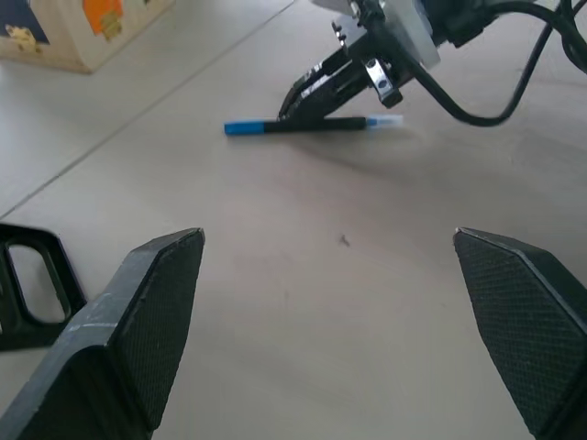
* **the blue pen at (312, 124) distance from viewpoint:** 28.9cm
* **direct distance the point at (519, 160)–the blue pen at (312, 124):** 15.7cm
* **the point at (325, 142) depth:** 28.6cm
